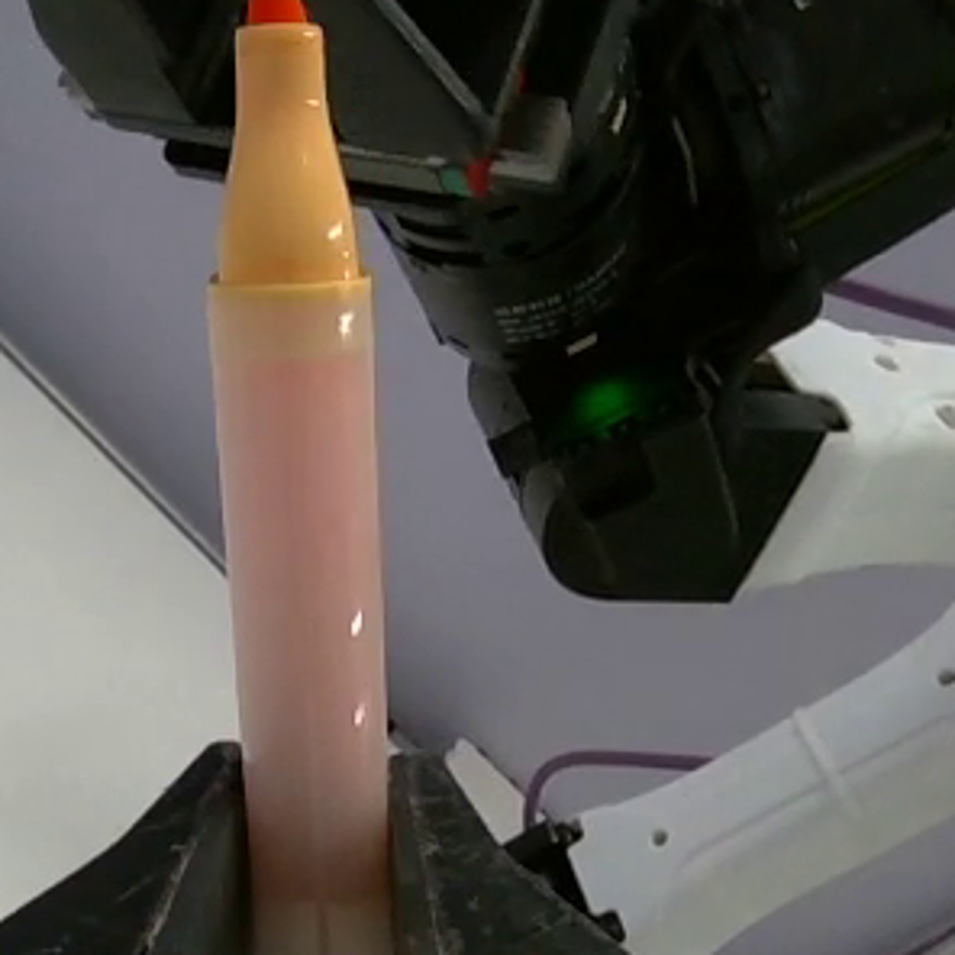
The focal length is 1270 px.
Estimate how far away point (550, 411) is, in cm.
28.6
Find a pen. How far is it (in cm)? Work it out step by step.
Position in the image: (288, 301)
Opposite edges: (223, 509), (375, 503)
Span in the image = √((375 - 223)² + (509 - 503)²) = 152 px
Real span ≈ 1.3 cm
Depth = focal length × real span / span in the image = 1270 × 1.3 / 152 = 10.9 cm
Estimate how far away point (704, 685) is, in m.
0.783
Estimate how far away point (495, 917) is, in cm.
9.2
